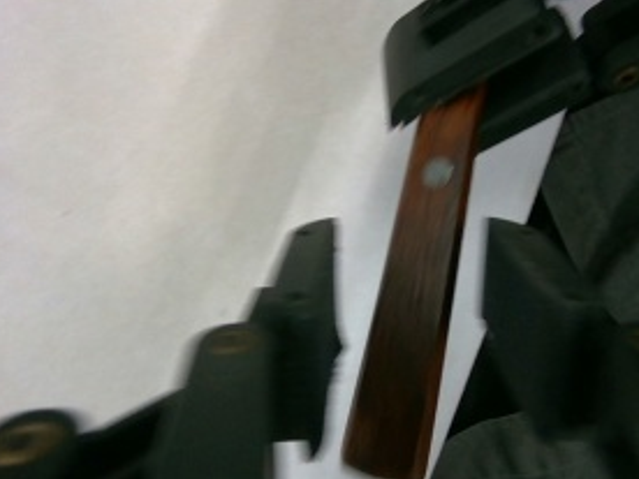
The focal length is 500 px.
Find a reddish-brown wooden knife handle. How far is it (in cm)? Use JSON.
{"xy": [392, 410], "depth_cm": 10.7}
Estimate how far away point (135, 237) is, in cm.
15.7
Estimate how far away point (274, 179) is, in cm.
16.6
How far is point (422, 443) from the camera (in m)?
0.105
